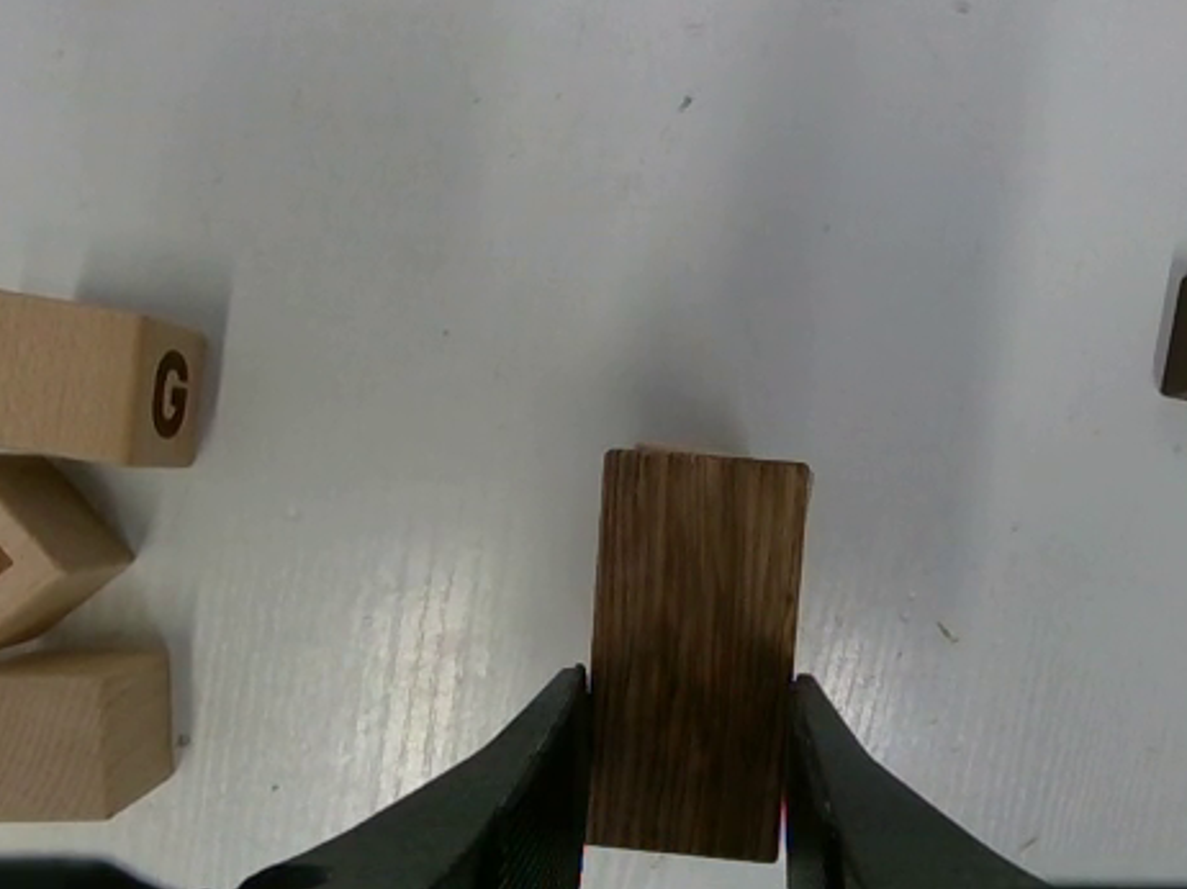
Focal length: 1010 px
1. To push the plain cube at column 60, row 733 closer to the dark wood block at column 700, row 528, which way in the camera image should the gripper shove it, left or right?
Right.
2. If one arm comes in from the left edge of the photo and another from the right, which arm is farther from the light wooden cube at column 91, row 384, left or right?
Right.
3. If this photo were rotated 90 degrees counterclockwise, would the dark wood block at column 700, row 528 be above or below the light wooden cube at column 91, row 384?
Above.
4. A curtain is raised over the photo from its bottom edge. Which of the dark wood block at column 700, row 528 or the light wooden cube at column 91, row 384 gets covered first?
The dark wood block.
